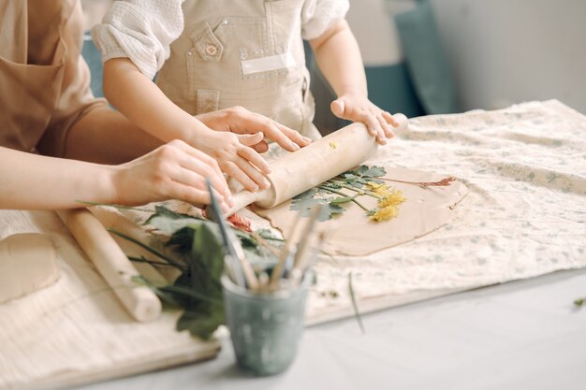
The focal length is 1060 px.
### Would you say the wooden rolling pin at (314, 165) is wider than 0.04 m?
yes

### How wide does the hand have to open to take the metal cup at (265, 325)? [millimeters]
about 91 mm

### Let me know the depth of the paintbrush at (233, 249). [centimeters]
about 120 cm

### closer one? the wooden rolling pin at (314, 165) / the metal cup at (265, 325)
the metal cup

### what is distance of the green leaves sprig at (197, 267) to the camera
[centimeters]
about 130 cm

